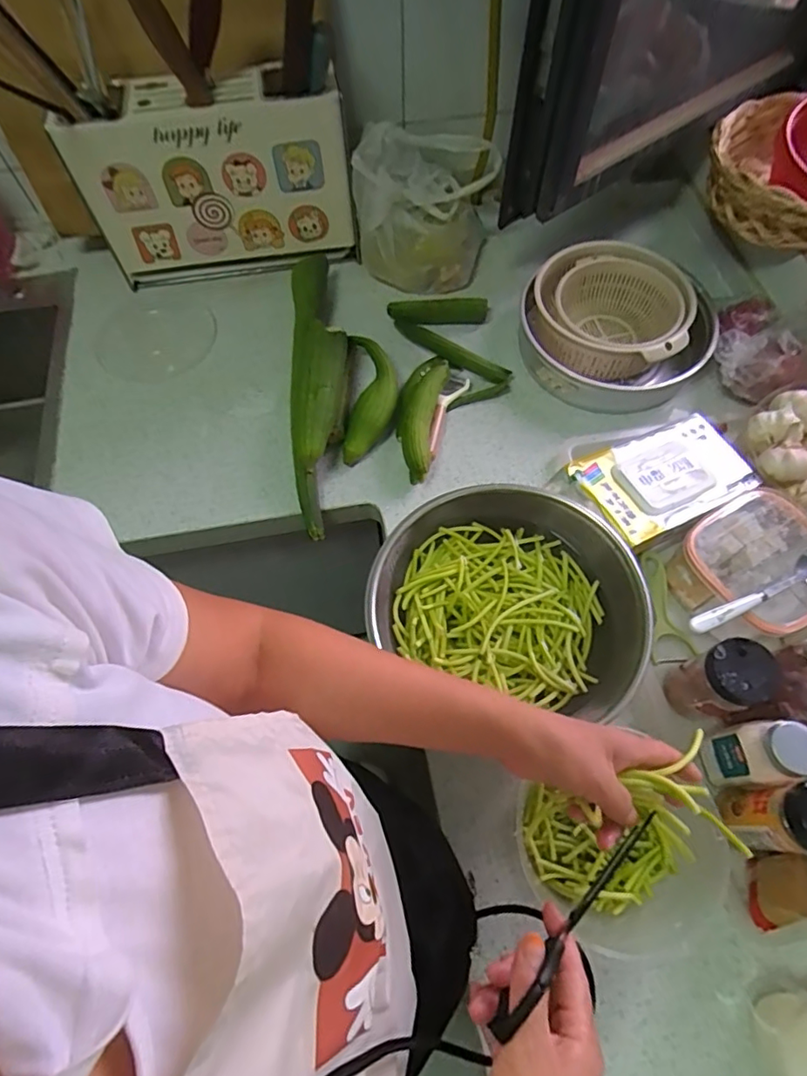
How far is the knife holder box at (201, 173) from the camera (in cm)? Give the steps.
Opposite edges: (52, 144), (342, 109)
Real span ≈ 41.2 cm
Span in the image = √((342 - 52)² + (144 - 109)²) = 292 px
Focal length ≈ 550 px
Depth = focal length · real span / span in the image = 550 · 41.2 / 292 = 77.6 cm
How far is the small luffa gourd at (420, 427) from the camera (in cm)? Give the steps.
Opposite edges: (438, 358), (411, 484)
Real span ≈ 16.8 cm
Span in the image = √((438 - 411)² + (484 - 358)²) = 129 px
Depth = focal length · real span / span in the image = 550 · 16.8 / 129 = 71.6 cm
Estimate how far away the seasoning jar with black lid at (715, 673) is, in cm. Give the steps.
Opposite edges: (666, 700), (775, 658)
Real span ≈ 11.4 cm
Span in the image = √((775 - 666)² + (700 - 658)²) = 117 px
Depth = focal length · real span / span in the image = 550 · 11.4 / 117 = 53.6 cm
